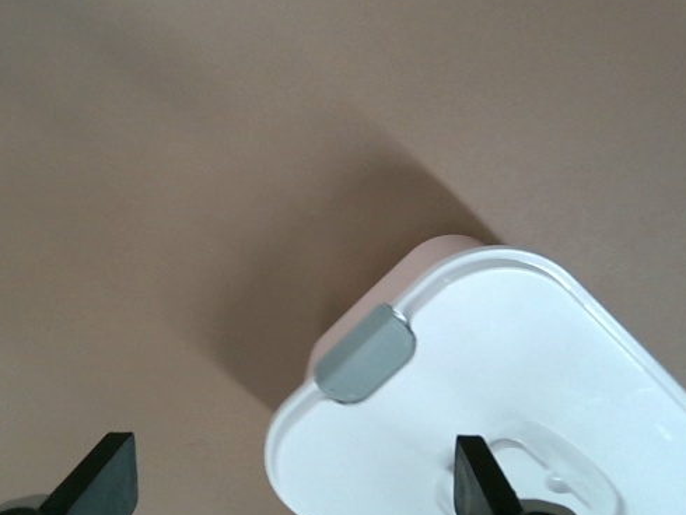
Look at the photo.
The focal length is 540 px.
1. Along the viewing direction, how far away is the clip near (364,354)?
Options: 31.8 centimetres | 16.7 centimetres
31.8 centimetres
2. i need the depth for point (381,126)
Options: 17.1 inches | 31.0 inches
17.1 inches
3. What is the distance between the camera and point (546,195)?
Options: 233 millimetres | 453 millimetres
453 millimetres
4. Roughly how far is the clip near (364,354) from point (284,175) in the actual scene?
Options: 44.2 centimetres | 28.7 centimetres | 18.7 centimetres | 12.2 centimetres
18.7 centimetres
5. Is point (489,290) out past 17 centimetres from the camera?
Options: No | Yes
Yes
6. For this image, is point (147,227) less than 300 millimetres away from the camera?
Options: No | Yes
No
